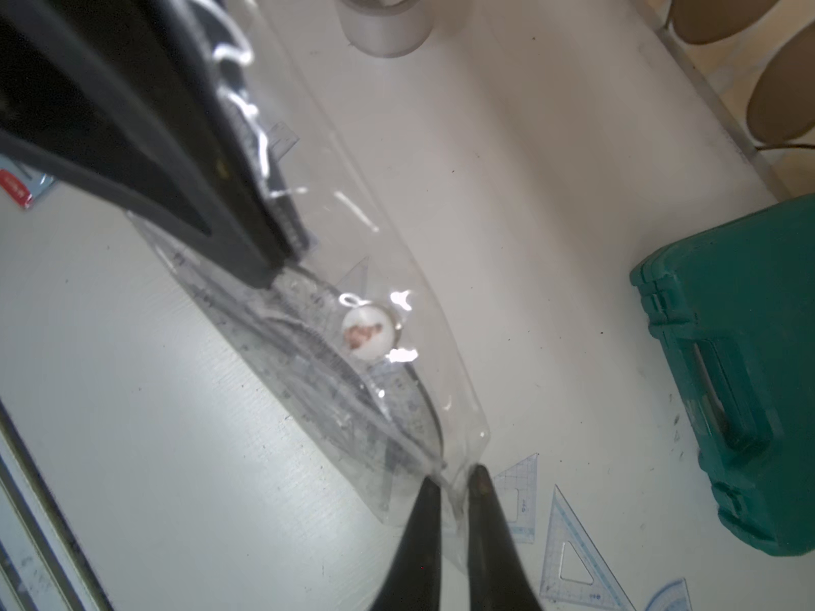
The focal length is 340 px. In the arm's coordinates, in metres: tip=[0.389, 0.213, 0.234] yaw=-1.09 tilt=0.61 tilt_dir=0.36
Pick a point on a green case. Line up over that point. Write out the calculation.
Green case: pixel (798, 370)
Spot straight below the gripper: (429, 394)
Gap right in the image ≈ 0.295 m
Gap up in the image ≈ 0.024 m
Image right, in the arm's axes = (cos(yaw), sin(yaw)) = (cos(-1.09), sin(-1.09)) = (0.462, -0.887)
Image up, in the arm's axes = (-sin(yaw), cos(yaw)) = (0.887, 0.462)
Move = gap right × image right + gap up × image up = 0.295 × (0.462, -0.887) + 0.024 × (0.887, 0.462) = (0.158, -0.251) m
Target = tip + move = (0.389, 0.213) + (0.158, -0.251) = (0.547, -0.038) m
Distance to move = √(0.158² + (-0.251)²) = 0.297 m
Lined up before moving (within 0.02 m)? 0.297 ≥ 0.02, so no
